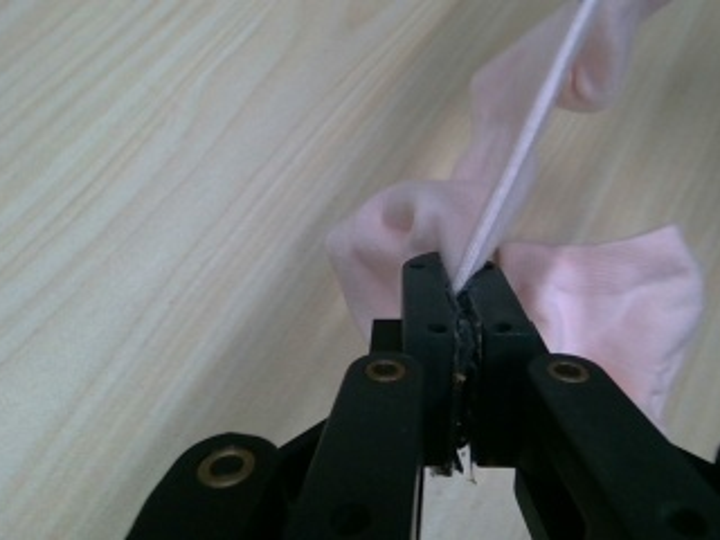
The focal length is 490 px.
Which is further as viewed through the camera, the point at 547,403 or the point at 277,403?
the point at 277,403

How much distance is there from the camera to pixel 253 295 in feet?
0.57

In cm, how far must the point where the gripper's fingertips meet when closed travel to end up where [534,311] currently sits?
6.8

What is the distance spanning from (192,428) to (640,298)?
0.512 ft

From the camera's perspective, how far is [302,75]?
0.663ft

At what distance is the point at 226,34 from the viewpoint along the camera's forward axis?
0.20 metres

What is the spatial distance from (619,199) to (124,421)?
0.21 m

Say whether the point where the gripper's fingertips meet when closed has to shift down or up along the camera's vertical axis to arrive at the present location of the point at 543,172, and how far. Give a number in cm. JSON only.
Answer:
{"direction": "up", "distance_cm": 5.0}

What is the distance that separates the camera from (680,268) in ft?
0.52

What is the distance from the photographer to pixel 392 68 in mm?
209

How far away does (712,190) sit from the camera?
21.4 cm

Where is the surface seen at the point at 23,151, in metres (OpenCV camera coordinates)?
(-0.115, -0.041, 0.179)

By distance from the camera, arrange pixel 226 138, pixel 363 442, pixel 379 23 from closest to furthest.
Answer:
pixel 363 442 → pixel 226 138 → pixel 379 23

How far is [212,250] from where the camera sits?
177 millimetres

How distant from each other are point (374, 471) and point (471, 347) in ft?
0.11

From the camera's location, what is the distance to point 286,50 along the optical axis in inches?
8.06

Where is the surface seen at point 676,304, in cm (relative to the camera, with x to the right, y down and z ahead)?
(11.0, 1.2, 15.9)

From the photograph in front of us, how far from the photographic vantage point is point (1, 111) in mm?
182

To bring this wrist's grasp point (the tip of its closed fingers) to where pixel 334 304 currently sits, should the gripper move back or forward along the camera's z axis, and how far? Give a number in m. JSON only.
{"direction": "forward", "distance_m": 0.064}

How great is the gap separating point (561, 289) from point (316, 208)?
0.10m

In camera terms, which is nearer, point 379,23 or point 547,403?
point 547,403

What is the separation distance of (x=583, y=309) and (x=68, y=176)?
18.7 centimetres

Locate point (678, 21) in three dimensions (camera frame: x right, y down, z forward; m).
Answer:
(0.169, -0.133, 0.243)

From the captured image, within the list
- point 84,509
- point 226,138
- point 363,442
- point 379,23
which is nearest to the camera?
point 363,442

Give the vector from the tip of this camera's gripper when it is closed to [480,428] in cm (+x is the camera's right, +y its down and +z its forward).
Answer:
(-0.1, 1.8, -3.4)

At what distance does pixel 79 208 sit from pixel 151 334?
51mm

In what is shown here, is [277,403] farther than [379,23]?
No
